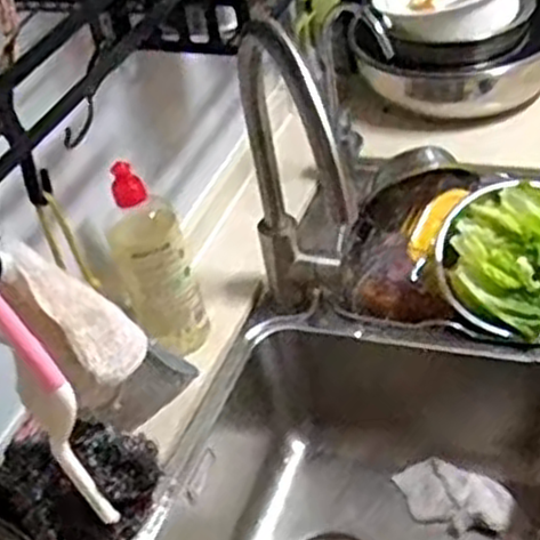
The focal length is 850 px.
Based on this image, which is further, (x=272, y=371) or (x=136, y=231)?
(x=272, y=371)

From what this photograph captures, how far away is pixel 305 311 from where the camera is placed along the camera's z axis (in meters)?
0.99

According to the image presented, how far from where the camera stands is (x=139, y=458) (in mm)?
588

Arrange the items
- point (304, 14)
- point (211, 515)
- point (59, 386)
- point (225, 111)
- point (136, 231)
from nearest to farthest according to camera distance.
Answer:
1. point (59, 386)
2. point (136, 231)
3. point (211, 515)
4. point (225, 111)
5. point (304, 14)

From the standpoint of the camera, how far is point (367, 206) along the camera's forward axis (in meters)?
1.13

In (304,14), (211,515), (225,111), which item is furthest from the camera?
(304,14)

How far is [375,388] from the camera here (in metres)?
0.97

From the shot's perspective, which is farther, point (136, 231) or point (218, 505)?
point (218, 505)

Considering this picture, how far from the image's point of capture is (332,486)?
98.9 centimetres

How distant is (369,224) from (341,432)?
0.28m

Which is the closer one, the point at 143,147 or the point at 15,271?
the point at 15,271

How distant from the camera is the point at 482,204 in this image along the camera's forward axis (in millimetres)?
953

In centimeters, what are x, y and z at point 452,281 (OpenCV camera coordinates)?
(19.7, 1.2, 91.1)

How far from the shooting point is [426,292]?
101.2 cm

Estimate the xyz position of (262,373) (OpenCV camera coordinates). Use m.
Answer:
(-0.009, 0.120, 0.983)

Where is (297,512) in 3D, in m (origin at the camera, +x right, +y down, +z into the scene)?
(0.031, 0.283, 0.977)

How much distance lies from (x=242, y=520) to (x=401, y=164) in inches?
18.86

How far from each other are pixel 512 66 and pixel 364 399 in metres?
0.51

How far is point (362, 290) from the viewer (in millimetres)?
1035

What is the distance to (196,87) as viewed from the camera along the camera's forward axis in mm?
1043

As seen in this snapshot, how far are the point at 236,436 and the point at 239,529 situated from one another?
11.1cm

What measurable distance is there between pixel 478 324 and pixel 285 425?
27.3cm

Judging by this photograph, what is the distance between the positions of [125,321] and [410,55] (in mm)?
732
